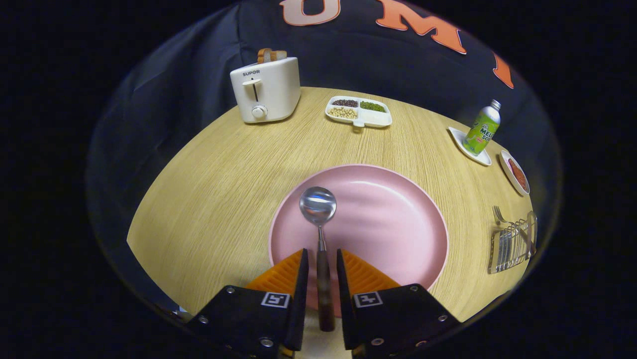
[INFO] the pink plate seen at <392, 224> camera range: 181 millimetres
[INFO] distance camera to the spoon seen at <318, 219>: 181 millimetres
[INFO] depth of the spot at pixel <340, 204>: 200 millimetres
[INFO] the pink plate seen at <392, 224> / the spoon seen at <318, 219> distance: 91 millimetres
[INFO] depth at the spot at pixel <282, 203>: 170 millimetres
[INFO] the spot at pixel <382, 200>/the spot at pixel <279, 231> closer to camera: the spot at pixel <279, 231>
